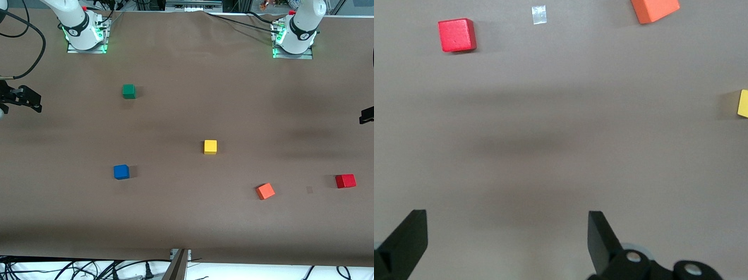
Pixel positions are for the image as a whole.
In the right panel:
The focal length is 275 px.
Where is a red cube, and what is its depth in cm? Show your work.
Position in the image: (456, 35)
Opposite edges: (440, 37), (475, 33)
Apparent span = sqrt((475 - 440)^2 + (37 - 33)^2) = 35 px
Actual span ≈ 5.8 cm
Depth = focal length * actual span / apparent span = 275 * 5.8 / 35 = 45.6 cm
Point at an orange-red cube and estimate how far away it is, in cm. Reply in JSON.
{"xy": [655, 1], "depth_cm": 43.7}
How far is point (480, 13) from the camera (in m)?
0.480
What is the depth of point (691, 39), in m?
0.492
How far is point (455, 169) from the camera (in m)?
0.558
